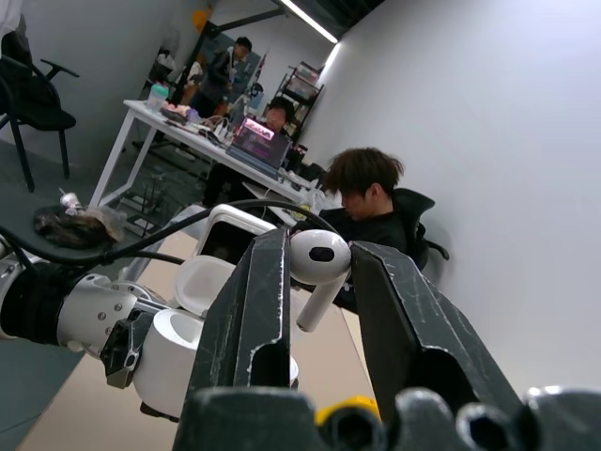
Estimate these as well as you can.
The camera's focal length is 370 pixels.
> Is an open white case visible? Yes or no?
Yes
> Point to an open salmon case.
Can't see any open salmon case
